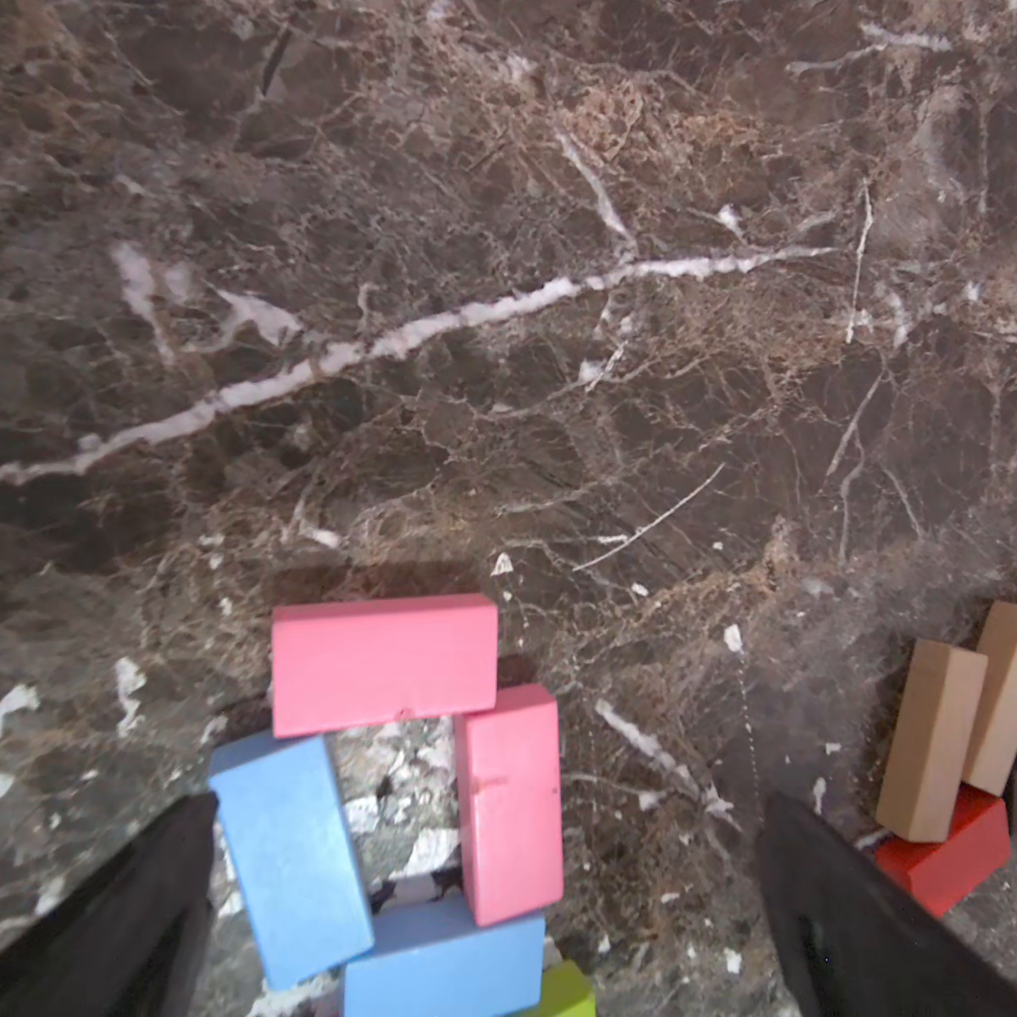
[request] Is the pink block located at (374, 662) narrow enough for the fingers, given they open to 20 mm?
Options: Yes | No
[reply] No
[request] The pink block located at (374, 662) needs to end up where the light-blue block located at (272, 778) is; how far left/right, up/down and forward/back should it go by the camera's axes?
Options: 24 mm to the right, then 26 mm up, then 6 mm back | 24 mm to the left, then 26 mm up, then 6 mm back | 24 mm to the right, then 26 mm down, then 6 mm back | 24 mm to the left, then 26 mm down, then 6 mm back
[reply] 24 mm to the left, then 26 mm down, then 6 mm back
